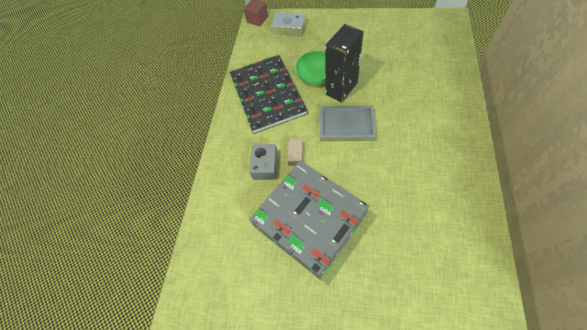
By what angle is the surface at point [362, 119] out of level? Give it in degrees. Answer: 0°
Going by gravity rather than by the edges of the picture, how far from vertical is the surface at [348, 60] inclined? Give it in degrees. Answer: 0°
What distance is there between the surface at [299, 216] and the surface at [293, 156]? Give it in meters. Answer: 0.146 m
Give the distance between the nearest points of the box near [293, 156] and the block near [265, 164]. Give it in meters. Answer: 0.025 m
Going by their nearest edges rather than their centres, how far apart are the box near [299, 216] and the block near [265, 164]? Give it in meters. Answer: 0.033 m
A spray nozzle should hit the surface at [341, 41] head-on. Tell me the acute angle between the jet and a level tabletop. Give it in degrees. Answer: 90°
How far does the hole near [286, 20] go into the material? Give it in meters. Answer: 0.011 m
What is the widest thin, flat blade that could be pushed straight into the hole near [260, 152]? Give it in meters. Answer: 0.025 m
